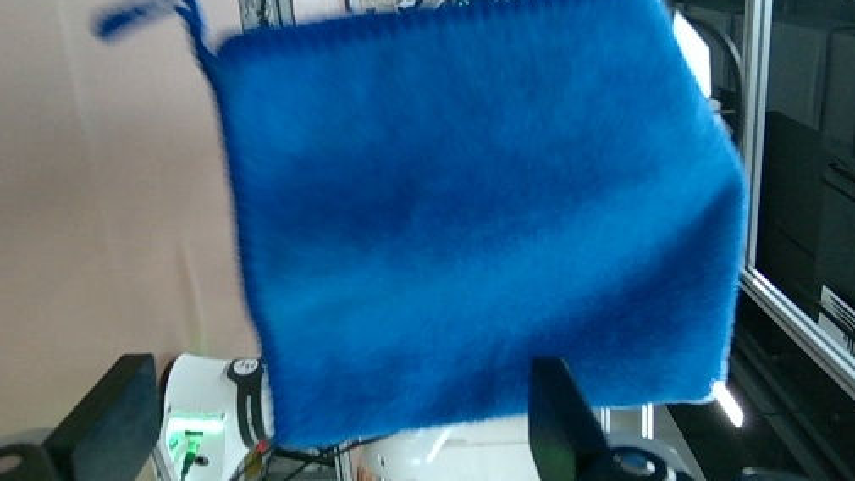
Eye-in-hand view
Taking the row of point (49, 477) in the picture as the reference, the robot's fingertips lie above it.
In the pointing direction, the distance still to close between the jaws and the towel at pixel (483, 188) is 0.033 meters.
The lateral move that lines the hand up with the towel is 0.039 meters right.
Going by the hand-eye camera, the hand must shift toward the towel up.
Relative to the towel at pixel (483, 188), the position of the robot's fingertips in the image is lower.
